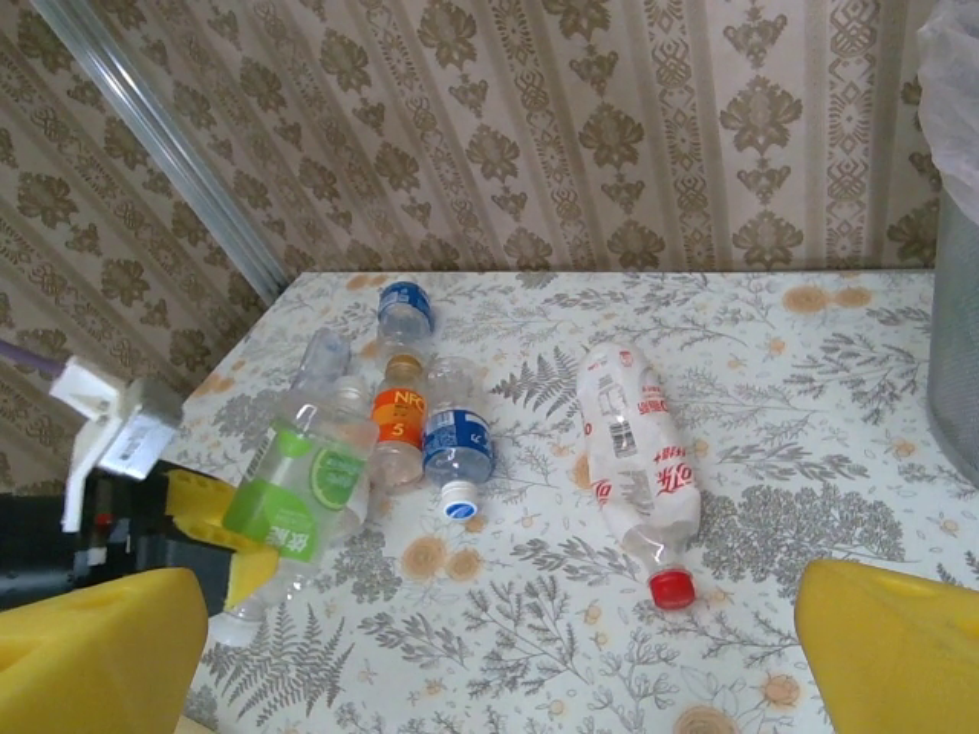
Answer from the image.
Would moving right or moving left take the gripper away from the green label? Right.
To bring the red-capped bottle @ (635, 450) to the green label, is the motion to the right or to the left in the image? Left.
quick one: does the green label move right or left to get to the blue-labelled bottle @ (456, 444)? Right.
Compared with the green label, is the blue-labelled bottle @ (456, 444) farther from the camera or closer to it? Farther.
